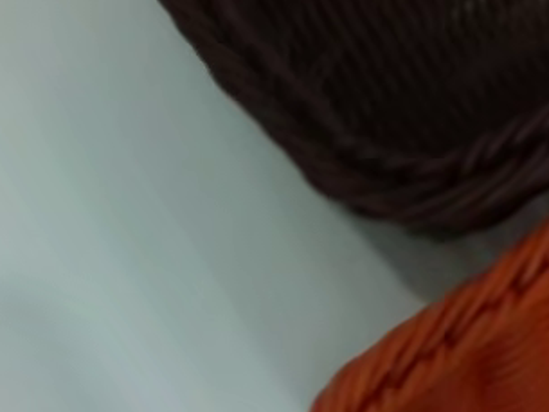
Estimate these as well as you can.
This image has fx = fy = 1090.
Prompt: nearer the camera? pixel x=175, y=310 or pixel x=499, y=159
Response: Pixel x=499, y=159.

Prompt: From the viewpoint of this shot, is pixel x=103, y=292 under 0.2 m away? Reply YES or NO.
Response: NO.

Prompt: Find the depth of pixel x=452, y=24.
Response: 0.375 m.

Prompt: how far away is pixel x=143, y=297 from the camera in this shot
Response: 0.352 m.

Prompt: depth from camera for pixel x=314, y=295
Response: 0.351 m.

